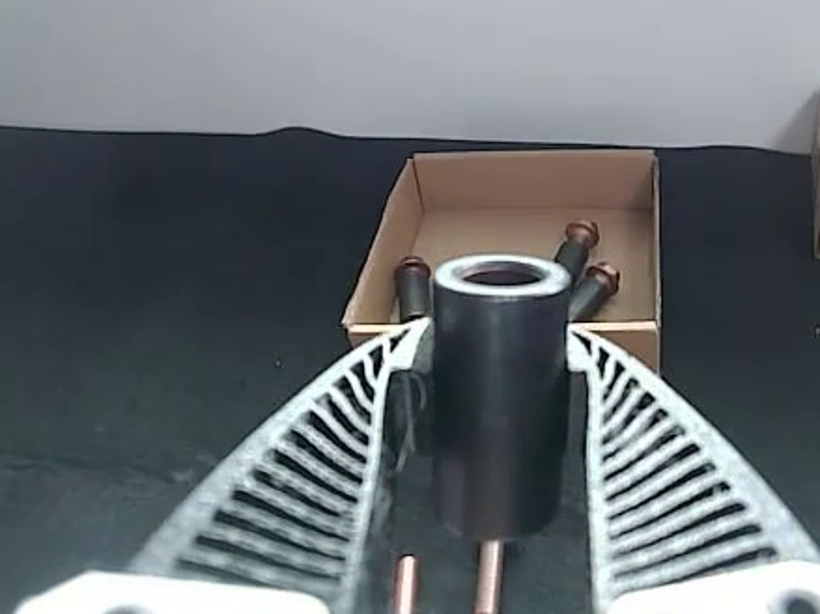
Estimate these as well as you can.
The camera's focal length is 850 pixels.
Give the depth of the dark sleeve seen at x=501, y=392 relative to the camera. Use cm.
11.5 cm.
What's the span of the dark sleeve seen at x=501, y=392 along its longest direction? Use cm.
4.1 cm.
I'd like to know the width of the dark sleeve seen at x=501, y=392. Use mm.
20 mm.
